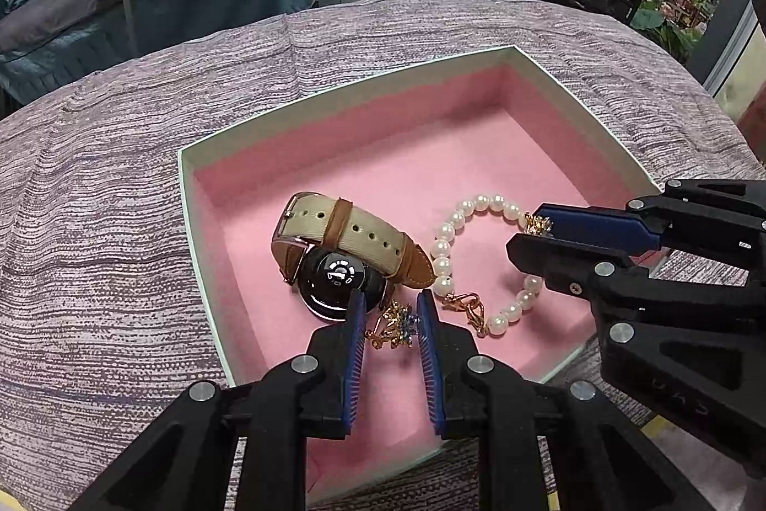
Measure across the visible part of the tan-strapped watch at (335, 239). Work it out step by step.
Physical size ≈ 4.7 cm
Edges: (273, 237), (413, 242)
Size in the image = sqrt((413 - 273)^2 + (242 - 237)^2) = 140 px
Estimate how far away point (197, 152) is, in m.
0.135
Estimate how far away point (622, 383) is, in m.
0.060
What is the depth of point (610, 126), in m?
0.216
